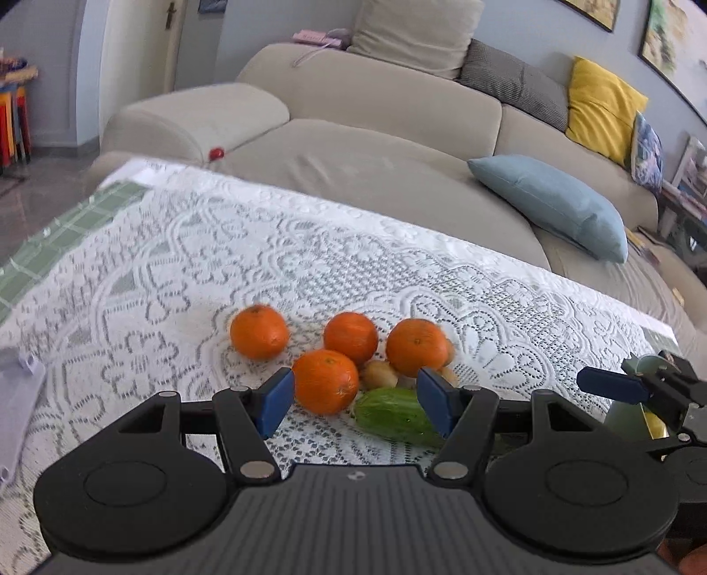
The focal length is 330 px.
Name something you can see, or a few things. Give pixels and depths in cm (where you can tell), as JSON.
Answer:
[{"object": "small red ball", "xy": [217, 154], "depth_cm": 60.3}, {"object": "beige sofa", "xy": [376, 132]}, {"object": "blue cushion", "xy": [552, 205], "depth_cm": 63.9}]

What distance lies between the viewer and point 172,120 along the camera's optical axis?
554 mm

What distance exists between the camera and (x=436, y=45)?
3.098 feet

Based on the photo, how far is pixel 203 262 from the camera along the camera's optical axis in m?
0.32

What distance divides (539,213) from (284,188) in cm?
57.0

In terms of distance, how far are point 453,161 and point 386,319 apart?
70.8 cm

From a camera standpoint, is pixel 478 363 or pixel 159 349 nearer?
pixel 159 349

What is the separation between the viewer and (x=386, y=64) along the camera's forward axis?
38.73 inches

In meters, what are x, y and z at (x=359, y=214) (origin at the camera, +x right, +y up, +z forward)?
(0.006, 0.121, 0.483)

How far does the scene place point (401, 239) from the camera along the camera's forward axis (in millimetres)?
454

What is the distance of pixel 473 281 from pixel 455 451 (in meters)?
0.38

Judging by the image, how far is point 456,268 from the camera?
0.43m

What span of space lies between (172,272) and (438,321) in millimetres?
278

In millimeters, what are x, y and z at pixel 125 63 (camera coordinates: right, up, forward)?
(-1599, 1612, 1433)

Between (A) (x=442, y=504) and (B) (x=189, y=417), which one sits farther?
(B) (x=189, y=417)

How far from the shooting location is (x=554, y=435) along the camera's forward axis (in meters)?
0.07

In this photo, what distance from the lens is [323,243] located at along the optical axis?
398 mm

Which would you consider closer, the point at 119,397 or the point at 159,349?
the point at 119,397
